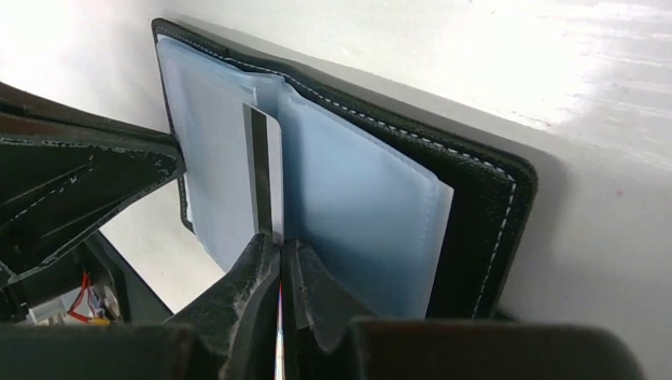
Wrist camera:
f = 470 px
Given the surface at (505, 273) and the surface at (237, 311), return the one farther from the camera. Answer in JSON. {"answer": "surface at (505, 273)"}
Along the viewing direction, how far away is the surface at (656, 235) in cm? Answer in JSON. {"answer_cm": 9.1}
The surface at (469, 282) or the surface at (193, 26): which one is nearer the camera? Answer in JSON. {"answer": "surface at (469, 282)"}
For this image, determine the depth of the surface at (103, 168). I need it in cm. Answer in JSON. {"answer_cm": 17.7}
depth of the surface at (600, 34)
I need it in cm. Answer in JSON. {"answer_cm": 8.6}
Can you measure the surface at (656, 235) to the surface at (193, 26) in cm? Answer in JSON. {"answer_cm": 16.0}
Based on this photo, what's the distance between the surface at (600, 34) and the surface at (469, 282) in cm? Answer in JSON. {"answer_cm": 5.8}
